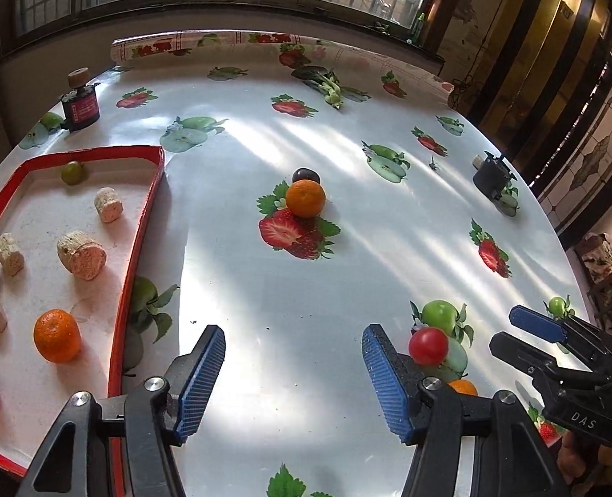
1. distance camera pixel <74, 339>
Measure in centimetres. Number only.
12.0
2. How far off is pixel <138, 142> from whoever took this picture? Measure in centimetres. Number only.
27.8
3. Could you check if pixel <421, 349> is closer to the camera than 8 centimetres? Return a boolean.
false
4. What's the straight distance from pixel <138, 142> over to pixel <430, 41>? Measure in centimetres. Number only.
147.2
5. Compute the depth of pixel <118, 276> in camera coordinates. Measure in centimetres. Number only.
17.4
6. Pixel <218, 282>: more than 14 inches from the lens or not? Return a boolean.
false
